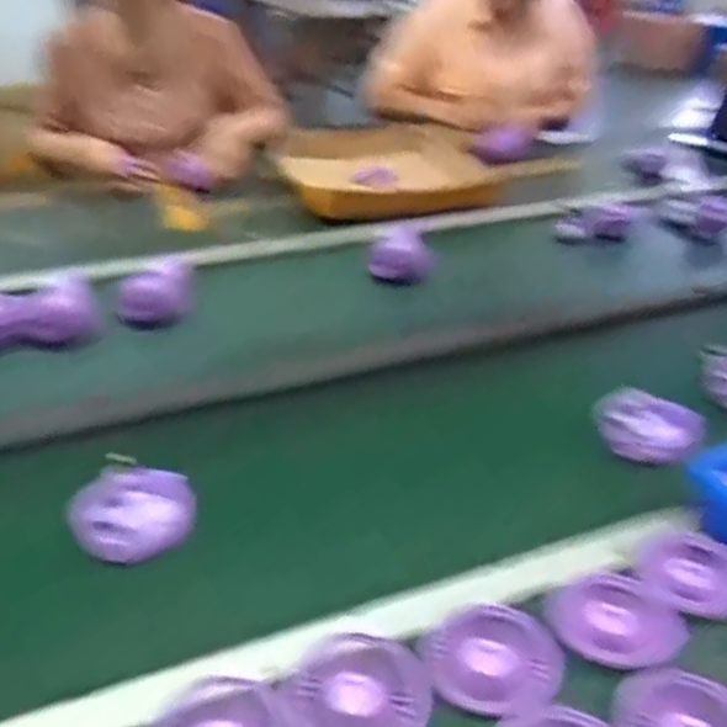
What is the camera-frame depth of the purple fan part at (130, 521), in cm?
70.5
